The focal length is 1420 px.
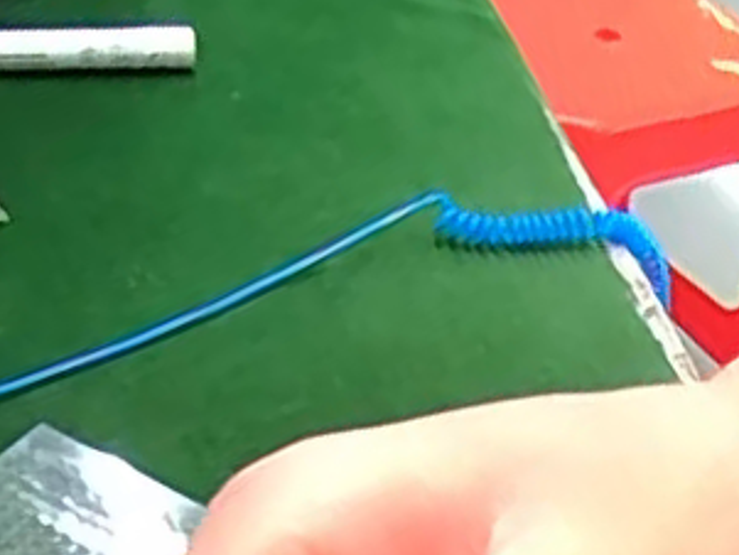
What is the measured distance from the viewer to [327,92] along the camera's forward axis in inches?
21.83

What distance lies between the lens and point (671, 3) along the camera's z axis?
50.72 inches

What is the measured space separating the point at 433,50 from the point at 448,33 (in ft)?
0.054

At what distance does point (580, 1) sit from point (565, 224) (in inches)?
33.79

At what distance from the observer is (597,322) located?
0.440 metres

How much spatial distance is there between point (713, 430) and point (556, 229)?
0.288 m

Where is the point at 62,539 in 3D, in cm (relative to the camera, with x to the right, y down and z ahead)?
(-7.7, 6.5, 34.8)

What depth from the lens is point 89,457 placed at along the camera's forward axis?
37.4 cm

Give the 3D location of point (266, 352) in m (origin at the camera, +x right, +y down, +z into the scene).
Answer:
(-0.031, 0.022, 0.419)

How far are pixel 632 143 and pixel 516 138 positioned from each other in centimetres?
66.0

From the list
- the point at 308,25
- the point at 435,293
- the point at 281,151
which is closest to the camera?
the point at 435,293

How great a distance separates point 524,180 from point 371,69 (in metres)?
0.089

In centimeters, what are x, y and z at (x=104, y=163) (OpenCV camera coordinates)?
(-9.4, -4.0, 50.3)

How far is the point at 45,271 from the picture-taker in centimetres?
44.2

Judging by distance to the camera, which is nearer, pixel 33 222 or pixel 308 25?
pixel 33 222

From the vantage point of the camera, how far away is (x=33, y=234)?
1.499 feet

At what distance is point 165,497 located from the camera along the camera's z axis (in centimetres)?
36.4

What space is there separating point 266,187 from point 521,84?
12.5cm

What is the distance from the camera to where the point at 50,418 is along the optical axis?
385 millimetres

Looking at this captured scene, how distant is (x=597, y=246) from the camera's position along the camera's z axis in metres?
0.477

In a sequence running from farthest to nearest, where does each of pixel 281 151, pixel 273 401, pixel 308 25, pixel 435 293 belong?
pixel 308 25, pixel 281 151, pixel 435 293, pixel 273 401

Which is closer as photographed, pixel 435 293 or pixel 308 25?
pixel 435 293
